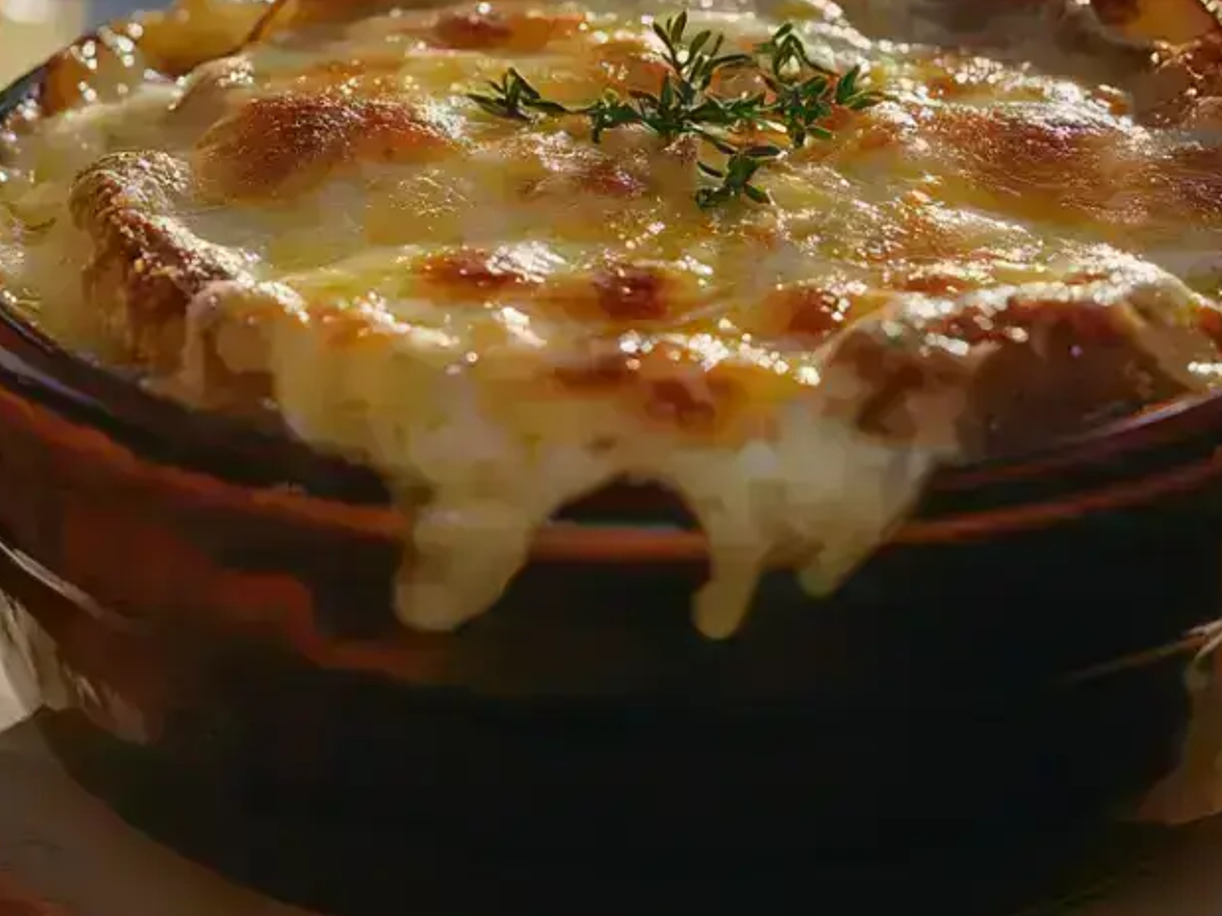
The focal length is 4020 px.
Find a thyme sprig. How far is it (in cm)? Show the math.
Pixel: (707, 101)
Endpoints: (470, 101), (875, 101)
Size in pixels = 875 - 470 = 405 px
True size ≈ 3.8 cm
Distance from the camera = focal length · true size / size in pixels = 4020 · 3.8 / 405 = 37.7 cm
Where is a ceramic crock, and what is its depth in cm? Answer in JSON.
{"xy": [599, 654], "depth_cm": 32.4}
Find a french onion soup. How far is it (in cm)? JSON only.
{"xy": [684, 206], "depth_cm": 36.5}
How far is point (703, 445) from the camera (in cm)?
32.3
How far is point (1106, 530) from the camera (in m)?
0.327
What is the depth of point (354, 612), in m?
0.327
